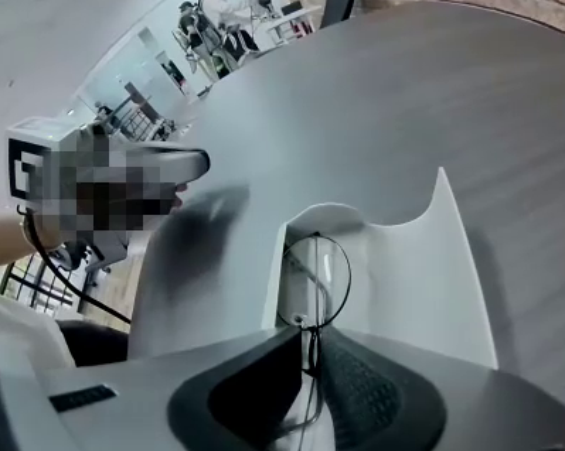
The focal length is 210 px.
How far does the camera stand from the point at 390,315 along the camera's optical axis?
99 millimetres

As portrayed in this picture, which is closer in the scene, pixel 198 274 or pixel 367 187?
pixel 367 187

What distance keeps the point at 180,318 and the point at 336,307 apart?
0.132 m

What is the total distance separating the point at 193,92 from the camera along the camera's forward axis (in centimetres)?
412.3

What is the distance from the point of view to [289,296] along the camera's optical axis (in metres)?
0.136

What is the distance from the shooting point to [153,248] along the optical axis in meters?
0.254

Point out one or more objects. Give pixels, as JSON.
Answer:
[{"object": "case", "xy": [425, 294]}]

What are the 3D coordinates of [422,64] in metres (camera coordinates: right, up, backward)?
(0.177, 0.218, -0.206)

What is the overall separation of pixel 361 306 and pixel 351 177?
0.099 m

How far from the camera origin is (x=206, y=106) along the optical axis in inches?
21.12

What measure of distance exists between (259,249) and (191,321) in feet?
0.269

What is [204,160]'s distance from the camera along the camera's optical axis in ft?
0.652

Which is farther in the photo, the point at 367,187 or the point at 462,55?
the point at 462,55

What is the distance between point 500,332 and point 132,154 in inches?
12.19

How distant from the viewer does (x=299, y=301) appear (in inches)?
5.29

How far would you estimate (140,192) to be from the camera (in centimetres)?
18.1

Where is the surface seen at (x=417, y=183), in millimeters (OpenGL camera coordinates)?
(93, 30, -129)

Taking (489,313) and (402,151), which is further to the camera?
(402,151)
